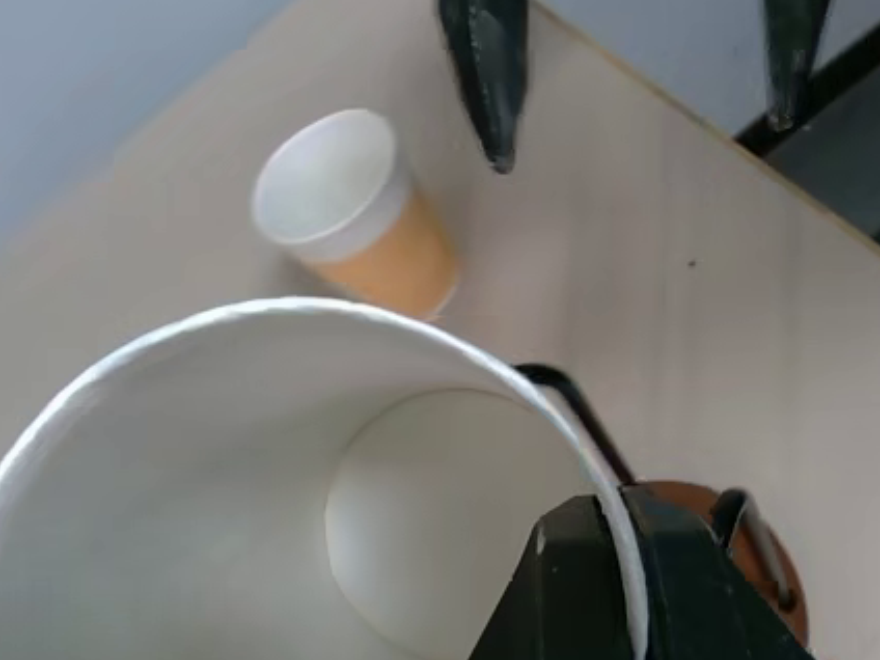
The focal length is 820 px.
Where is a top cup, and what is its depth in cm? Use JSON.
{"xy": [358, 227], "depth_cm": 32.1}
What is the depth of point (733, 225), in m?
0.355
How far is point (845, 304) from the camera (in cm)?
32.3
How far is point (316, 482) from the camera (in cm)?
14.4
